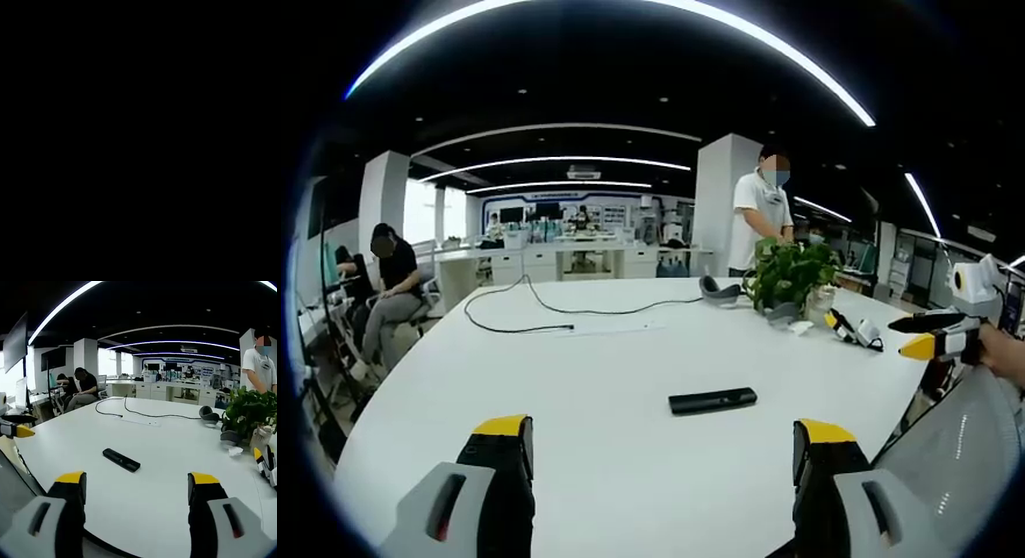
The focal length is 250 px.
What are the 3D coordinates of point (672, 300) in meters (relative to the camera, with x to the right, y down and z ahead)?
(0.021, 0.001, 0.915)

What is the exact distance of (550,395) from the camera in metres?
0.362

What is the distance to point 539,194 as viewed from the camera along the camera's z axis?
5.184 metres

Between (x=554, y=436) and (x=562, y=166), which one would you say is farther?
(x=562, y=166)

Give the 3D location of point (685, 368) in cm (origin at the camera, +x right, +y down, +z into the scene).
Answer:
(3.7, 13.7, 48.3)

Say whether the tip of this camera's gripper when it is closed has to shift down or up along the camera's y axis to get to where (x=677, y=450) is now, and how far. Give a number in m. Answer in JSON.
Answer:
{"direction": "down", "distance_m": 0.147}

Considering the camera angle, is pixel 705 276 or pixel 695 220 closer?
pixel 705 276

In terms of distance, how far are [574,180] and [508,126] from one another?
9.575 feet

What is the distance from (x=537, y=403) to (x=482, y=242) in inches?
135.88

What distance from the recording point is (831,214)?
431.4 centimetres

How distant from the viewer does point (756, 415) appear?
1.139ft

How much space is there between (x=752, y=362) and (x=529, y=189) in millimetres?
6539

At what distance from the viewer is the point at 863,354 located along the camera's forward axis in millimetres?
528

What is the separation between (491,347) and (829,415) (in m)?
0.719

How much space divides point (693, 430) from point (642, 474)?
0.349 feet

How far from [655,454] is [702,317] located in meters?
0.540

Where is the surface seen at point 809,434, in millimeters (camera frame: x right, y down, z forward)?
(62, 58, 81)

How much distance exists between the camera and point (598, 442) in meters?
0.281

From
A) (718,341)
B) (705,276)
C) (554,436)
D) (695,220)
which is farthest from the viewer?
(695,220)

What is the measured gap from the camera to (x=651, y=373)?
0.457 metres

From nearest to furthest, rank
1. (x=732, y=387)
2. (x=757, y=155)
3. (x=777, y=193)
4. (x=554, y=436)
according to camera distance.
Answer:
(x=554, y=436)
(x=732, y=387)
(x=777, y=193)
(x=757, y=155)

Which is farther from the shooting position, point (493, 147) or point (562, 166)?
point (562, 166)

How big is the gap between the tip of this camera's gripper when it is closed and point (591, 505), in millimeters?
197

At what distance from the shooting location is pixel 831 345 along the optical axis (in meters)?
0.586

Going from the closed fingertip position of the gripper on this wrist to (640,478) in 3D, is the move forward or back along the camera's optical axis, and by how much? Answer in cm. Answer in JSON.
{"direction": "forward", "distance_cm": 10.9}

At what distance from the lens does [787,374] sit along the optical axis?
0.459 metres

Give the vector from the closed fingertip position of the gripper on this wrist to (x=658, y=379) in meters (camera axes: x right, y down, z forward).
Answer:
(-0.013, 0.097, 0.315)
